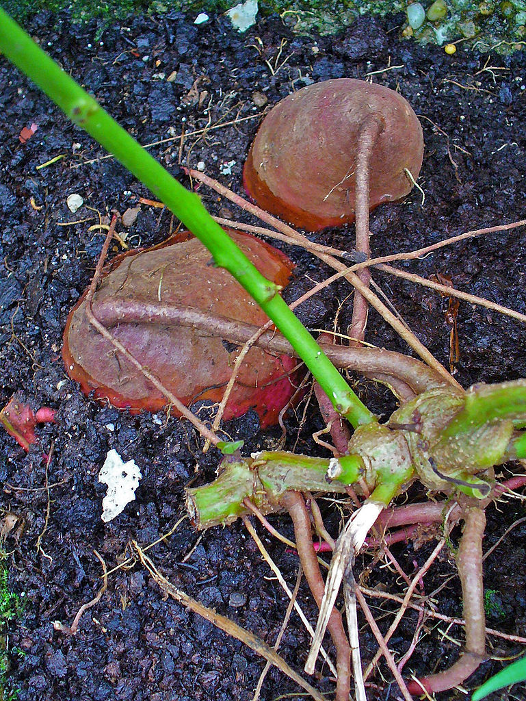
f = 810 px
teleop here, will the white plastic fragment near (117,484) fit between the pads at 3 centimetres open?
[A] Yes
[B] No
A

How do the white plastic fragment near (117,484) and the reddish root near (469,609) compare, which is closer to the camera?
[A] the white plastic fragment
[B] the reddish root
B

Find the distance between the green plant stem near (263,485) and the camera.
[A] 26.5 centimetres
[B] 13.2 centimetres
A

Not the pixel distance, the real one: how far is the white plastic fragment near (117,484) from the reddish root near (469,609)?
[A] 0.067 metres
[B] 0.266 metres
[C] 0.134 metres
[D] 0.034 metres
C

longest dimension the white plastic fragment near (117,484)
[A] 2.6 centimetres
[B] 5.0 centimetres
A

